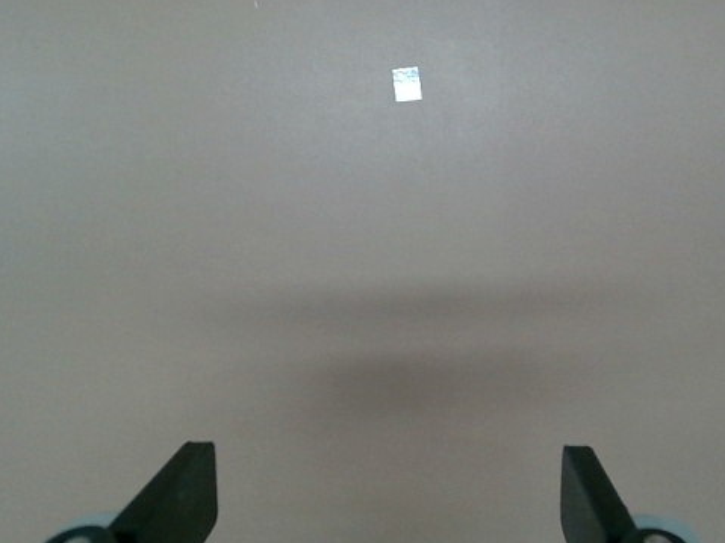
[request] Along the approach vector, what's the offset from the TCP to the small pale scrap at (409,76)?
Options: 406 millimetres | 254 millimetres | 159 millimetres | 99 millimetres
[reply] 406 millimetres
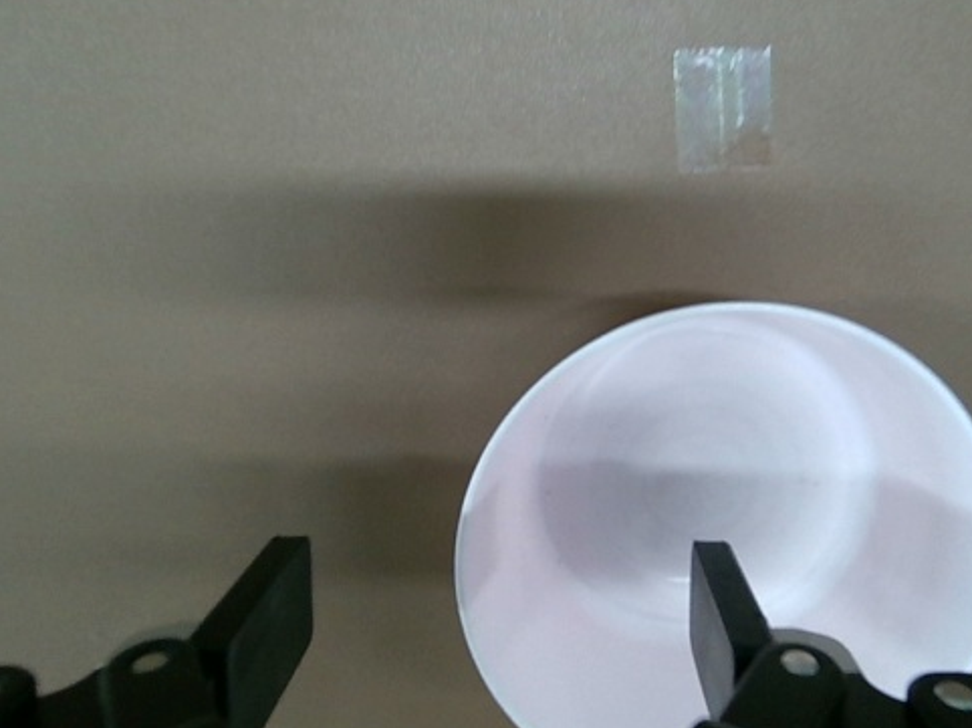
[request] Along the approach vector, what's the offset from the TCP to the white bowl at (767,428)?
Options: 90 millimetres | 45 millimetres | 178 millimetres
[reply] 45 millimetres
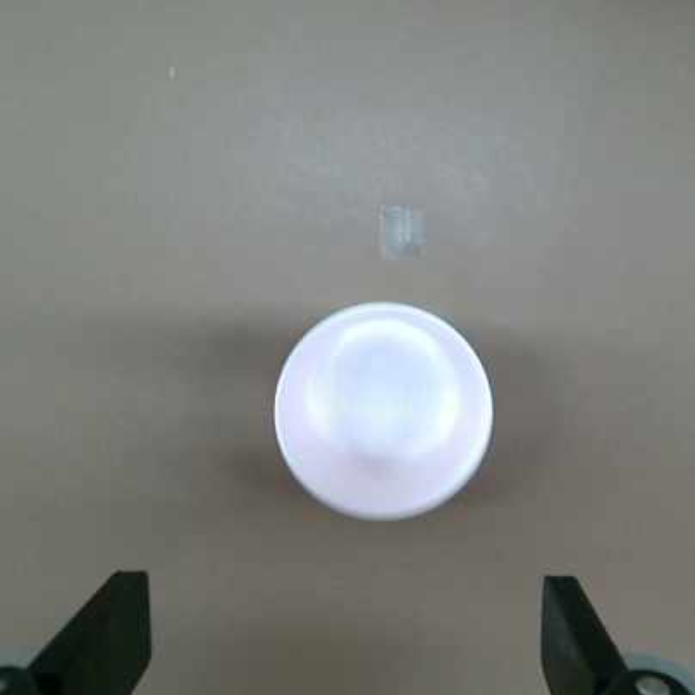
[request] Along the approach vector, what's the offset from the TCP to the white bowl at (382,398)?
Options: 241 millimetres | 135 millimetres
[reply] 241 millimetres
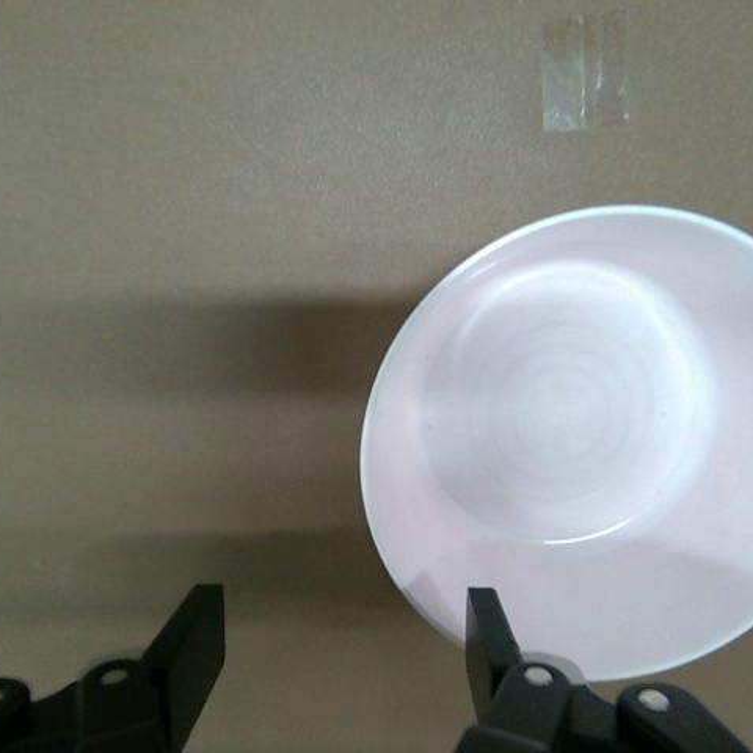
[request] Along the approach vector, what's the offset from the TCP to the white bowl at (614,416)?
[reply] 28 millimetres.
